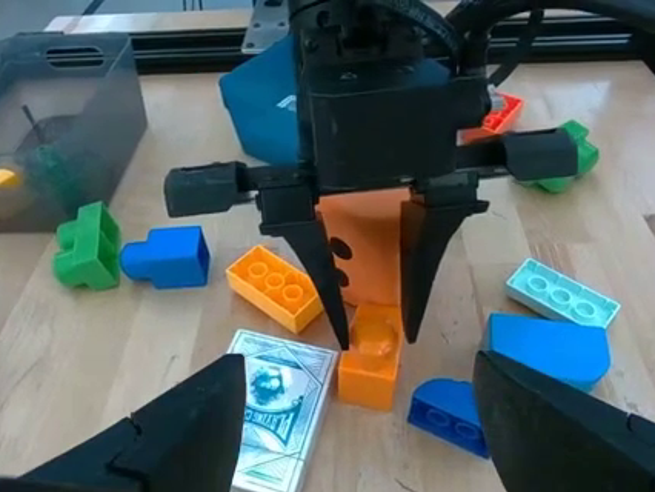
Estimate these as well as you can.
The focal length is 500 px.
claw tip to the orange brick at column 369, row 362 distance: 162 mm
the green block at column 88, row 236 z distance from camera: 356 mm
the green block at column 88, row 236 lateral displacement: left by 170 mm
